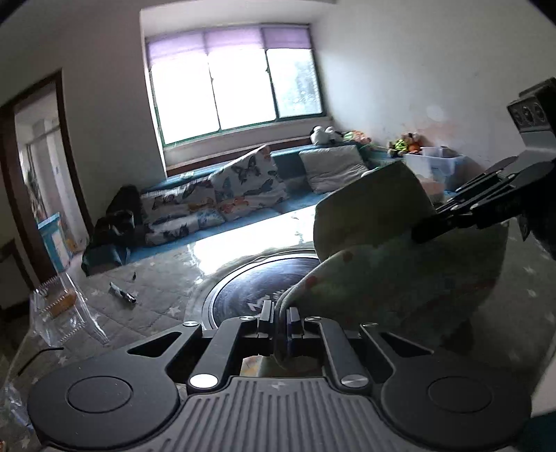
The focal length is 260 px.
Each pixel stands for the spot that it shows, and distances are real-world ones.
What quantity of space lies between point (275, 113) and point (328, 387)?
3262 millimetres

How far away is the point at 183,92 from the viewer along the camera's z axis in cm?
241.5

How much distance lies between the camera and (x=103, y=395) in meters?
0.045

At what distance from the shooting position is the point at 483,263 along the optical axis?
0.625 ft

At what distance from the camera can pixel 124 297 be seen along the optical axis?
1.439 feet

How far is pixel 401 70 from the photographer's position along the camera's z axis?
67.65 inches

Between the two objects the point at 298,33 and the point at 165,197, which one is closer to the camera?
the point at 165,197

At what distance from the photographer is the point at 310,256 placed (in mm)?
487

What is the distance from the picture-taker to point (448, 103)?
147.5cm

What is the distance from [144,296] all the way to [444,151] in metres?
2.048

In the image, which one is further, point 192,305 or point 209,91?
point 209,91

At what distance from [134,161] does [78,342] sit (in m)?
1.980

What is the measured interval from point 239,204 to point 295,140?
1.143 metres

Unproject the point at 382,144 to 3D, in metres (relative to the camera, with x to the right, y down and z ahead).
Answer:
(1.069, -1.059, 2.403)

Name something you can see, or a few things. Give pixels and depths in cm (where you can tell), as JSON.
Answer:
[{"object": "pale green garment", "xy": [400, 264], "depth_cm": 20.1}, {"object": "clear plastic bag", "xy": [59, 313]}]

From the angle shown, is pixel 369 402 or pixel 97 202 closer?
pixel 369 402

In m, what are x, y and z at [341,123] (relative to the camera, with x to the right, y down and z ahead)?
(0.757, -1.506, 2.886)

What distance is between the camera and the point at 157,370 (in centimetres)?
6.1
